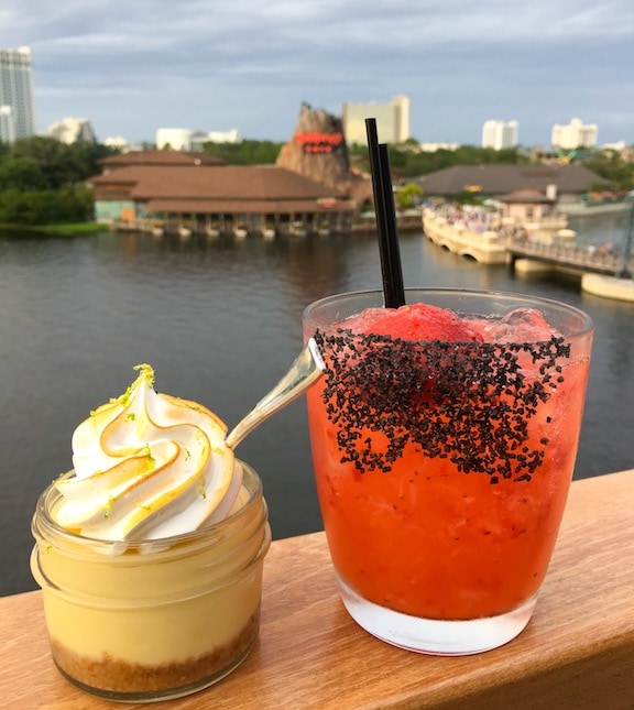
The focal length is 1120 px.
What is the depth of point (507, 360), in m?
0.323
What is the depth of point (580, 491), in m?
0.474
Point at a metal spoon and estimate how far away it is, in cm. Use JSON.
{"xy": [282, 392], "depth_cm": 34.0}
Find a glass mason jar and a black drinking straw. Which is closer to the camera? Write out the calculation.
Glass mason jar: at (152, 600), depth ≈ 32.9 cm
Black drinking straw: at (385, 219), depth ≈ 36.7 cm
Depths: 32.9 < 36.7
Closer: glass mason jar
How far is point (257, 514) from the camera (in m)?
0.351
